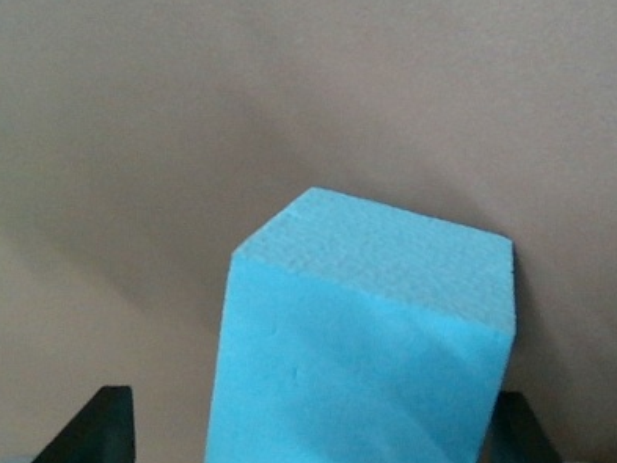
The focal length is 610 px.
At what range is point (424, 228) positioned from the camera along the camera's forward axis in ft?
0.530

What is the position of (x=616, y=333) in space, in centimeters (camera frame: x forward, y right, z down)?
(16.6, 8.6, 2.9)

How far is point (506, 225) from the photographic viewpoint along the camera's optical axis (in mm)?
166

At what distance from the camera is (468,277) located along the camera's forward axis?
13.7 cm

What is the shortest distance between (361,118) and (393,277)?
0.057m

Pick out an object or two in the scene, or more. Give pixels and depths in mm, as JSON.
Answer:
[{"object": "blue block", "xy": [360, 369], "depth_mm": 126}]

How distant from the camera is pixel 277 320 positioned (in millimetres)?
129

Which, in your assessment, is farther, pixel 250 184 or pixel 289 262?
pixel 250 184

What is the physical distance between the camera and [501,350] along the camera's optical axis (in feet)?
0.382

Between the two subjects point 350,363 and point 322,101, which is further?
point 322,101

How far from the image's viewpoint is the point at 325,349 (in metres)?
0.127

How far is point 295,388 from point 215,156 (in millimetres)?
83

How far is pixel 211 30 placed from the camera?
17.6 centimetres

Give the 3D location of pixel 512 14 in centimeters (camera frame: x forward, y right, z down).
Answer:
(14.9, 5.2, -5.5)

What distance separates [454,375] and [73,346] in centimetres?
15.6

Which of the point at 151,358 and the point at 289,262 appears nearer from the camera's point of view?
the point at 289,262

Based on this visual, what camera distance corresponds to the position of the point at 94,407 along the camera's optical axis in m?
0.143

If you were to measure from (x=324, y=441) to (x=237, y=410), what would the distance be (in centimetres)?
2.0
